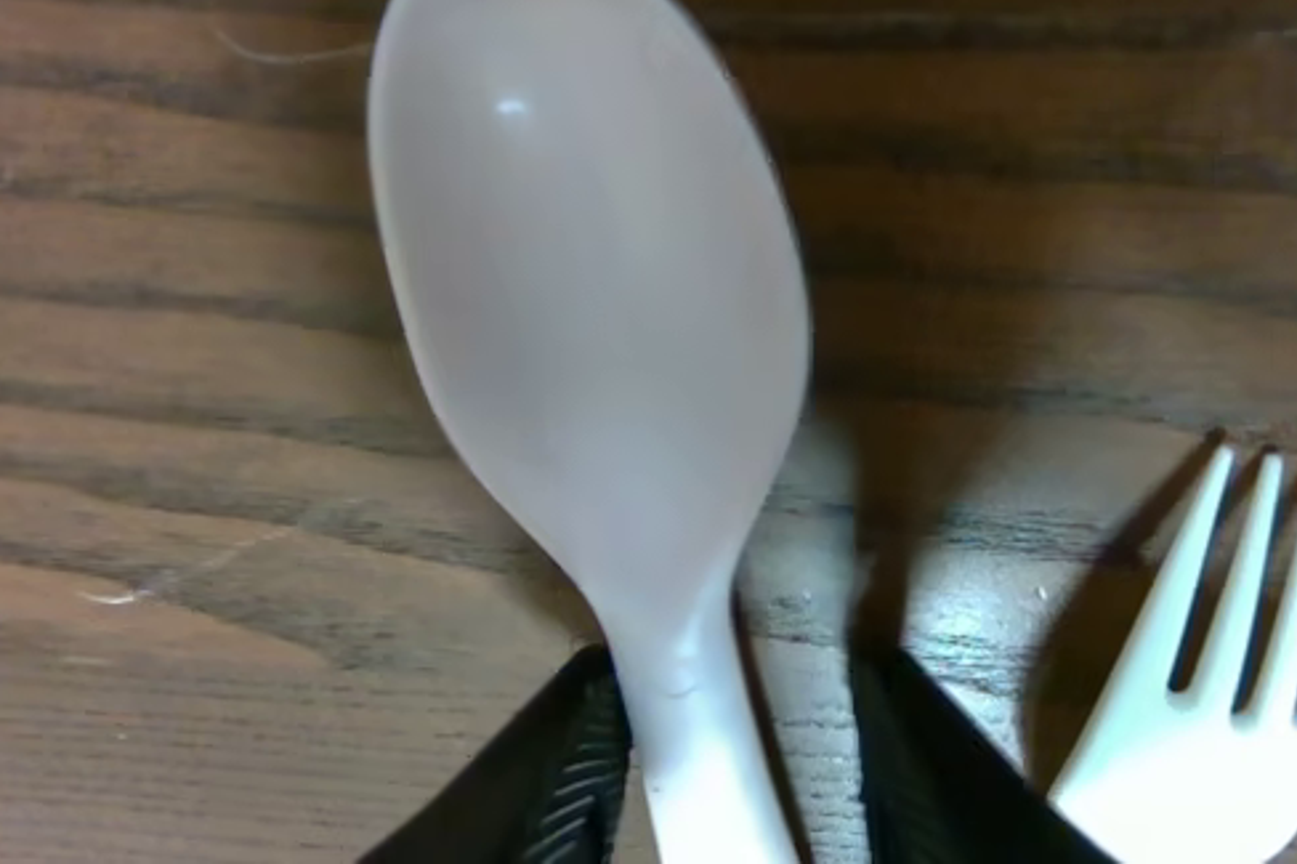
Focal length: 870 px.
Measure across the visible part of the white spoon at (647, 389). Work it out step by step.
True span ≈ 3.4 cm
Edge pixels: (455, 442), (809, 345)
Apparent span = sqrt((809 - 455)^2 + (442 - 345)^2) = 367 px
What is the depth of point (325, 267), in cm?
7.8
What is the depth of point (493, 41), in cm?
6.5
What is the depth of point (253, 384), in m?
0.084
